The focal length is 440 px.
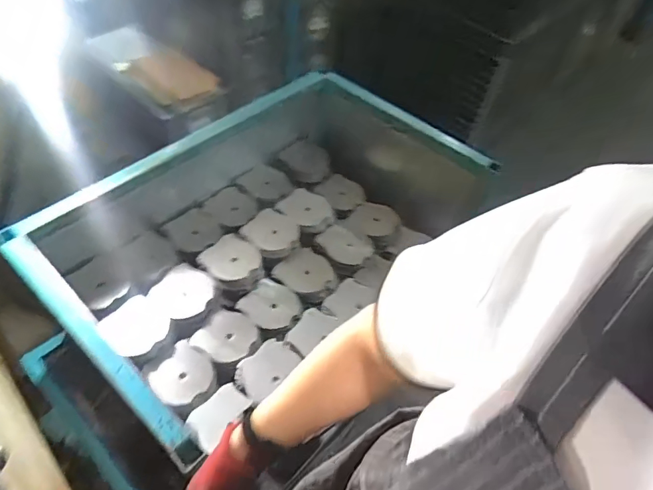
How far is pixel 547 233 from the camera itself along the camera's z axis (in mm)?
216

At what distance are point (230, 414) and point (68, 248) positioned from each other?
55.3 cm

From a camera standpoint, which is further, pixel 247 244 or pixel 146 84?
pixel 146 84

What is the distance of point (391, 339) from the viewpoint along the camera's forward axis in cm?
35.0

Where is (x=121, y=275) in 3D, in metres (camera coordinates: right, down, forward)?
(-0.530, 0.080, 1.146)

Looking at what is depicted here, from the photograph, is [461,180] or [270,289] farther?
[461,180]

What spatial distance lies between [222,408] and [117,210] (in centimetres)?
56.2

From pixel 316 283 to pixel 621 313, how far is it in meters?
1.053

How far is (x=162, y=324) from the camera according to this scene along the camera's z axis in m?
1.115

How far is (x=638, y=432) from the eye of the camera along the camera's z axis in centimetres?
17.7

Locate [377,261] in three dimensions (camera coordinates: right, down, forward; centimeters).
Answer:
(15.3, 5.0, 132.0)

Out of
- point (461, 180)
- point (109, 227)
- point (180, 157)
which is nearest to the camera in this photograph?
point (109, 227)

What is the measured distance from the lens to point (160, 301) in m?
1.129

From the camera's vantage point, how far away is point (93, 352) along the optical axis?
30.60 inches

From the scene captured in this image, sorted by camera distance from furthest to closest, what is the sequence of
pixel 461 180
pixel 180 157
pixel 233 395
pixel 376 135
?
pixel 461 180 > pixel 376 135 > pixel 180 157 > pixel 233 395

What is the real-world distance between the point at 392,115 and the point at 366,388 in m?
1.035

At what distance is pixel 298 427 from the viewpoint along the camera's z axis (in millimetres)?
453

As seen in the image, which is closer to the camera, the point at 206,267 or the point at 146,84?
the point at 206,267

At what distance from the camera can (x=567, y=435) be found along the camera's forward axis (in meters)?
0.193

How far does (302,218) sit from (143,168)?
46.5 cm

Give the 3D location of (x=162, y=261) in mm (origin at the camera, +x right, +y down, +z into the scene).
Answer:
(-448, 44, 1207)

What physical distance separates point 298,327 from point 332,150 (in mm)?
677

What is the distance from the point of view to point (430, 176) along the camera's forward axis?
164.6 cm
